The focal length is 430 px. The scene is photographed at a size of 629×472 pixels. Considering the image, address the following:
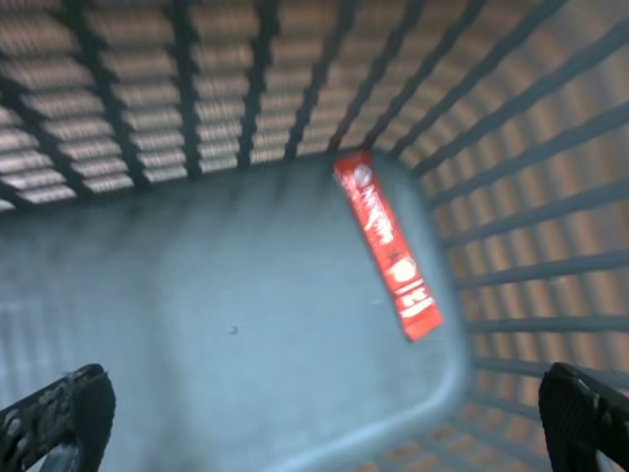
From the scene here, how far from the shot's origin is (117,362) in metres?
0.288

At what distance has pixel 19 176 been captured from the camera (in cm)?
25.0

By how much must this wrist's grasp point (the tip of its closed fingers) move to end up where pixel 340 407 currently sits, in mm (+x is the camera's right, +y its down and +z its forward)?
(16, 94, 221)

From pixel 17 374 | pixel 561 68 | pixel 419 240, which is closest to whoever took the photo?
pixel 561 68

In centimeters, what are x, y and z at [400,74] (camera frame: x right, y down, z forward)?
(5.4, -10.2, 26.5)

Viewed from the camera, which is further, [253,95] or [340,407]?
[340,407]

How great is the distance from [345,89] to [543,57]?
11.3cm

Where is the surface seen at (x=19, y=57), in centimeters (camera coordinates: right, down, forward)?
(-11.6, -7.0, 17.0)

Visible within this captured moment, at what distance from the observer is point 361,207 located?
0.349 m

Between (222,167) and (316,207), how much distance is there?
8.0cm

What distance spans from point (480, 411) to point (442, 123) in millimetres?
216

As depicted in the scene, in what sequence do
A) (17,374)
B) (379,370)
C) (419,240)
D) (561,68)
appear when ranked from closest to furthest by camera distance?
(561,68) → (17,374) → (379,370) → (419,240)

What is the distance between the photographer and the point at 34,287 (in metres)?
0.286

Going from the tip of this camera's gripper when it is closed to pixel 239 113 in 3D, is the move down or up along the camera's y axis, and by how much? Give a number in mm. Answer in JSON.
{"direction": "up", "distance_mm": 107}

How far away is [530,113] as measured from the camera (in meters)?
0.250

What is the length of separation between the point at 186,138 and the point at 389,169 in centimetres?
17.2

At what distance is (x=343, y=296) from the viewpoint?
33.5cm

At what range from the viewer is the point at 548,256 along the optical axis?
26.0 cm

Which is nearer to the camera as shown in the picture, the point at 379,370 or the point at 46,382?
the point at 46,382

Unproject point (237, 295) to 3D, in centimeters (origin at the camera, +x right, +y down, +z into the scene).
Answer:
(-5.6, 4.4, 31.7)

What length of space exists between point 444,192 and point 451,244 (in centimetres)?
4.3

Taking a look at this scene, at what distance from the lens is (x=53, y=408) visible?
7.7cm

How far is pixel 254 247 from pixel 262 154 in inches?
2.76

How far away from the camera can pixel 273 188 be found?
1.114 ft

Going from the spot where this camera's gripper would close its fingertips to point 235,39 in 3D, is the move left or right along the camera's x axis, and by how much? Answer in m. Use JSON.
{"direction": "left", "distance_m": 0.040}

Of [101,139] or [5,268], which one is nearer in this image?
[101,139]

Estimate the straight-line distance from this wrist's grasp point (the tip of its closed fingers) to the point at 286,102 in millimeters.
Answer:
203
